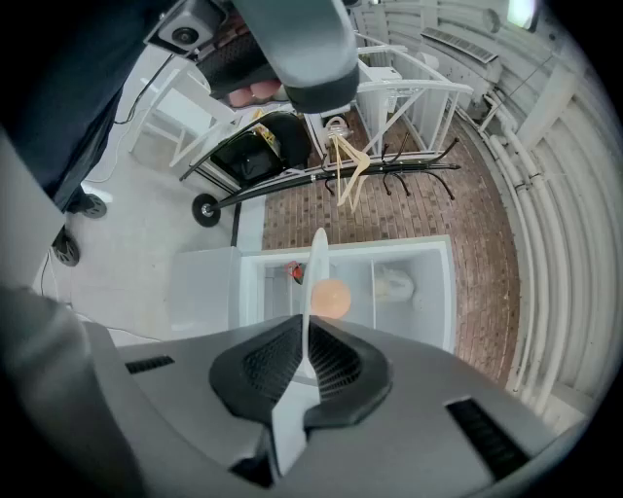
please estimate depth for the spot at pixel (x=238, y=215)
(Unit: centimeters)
About 138.8 cm.
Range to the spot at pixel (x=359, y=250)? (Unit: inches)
About 19.0 in.
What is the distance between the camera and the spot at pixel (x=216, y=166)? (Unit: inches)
About 39.8 in.
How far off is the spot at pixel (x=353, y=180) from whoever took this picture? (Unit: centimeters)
About 63.4 cm.
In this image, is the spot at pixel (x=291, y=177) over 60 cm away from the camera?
Yes.
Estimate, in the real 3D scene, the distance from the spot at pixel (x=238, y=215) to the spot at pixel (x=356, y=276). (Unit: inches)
About 49.2 in.
